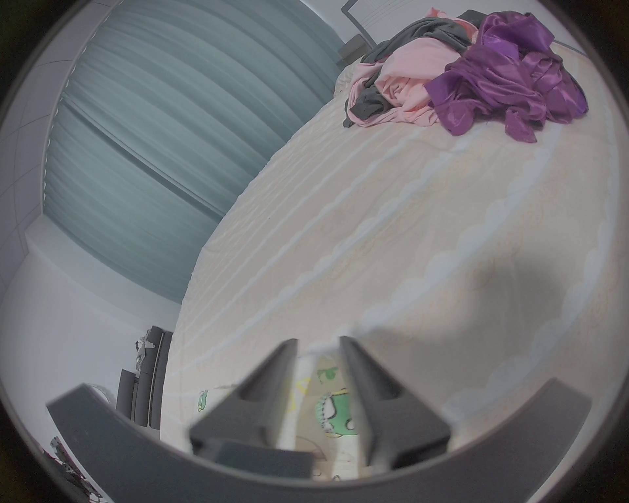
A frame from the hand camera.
Say which is nearer to the lens: point (179,195) or point (321,277).
Point (321,277).

Say which is nearer to the lens: point (387,338) or point (216,151).
Point (387,338).

Say which is nearer to the lens: point (456,253) or point (223,165).
Point (456,253).

What depth does the camera see point (362,227) at? (in millimetres)
164mm.

